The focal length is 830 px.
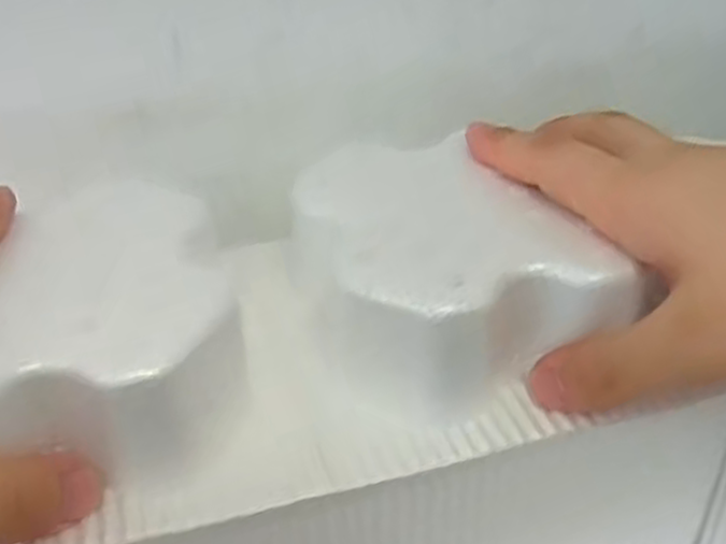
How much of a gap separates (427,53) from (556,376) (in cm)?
16.3

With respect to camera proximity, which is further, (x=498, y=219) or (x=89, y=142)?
(x=89, y=142)

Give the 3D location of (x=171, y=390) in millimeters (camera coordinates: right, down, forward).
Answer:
(-55, 34, 240)

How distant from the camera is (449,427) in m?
0.279

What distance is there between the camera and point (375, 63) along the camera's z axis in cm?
36.6

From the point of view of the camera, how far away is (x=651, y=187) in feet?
0.877

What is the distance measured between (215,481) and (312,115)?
17.4 cm

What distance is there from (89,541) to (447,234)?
5.84 inches

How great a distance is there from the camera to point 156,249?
28.0 cm

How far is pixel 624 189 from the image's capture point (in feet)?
0.897

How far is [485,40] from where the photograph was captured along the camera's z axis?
369 millimetres

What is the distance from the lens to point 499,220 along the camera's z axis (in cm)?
29.1

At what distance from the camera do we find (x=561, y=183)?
292mm

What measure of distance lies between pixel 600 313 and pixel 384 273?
7.2 centimetres

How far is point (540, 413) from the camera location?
284mm

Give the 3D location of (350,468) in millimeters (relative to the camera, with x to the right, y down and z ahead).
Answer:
(-4, 62, 264)

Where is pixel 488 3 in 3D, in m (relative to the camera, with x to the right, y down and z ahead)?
(0.055, -0.118, 0.367)

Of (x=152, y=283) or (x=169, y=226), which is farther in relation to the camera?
(x=169, y=226)

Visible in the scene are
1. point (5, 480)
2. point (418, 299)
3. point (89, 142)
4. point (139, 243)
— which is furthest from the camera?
point (89, 142)

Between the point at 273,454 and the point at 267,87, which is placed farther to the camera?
the point at 267,87

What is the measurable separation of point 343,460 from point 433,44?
192 mm

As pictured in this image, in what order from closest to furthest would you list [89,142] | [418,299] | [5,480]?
[5,480] < [418,299] < [89,142]

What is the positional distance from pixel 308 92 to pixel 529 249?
139mm
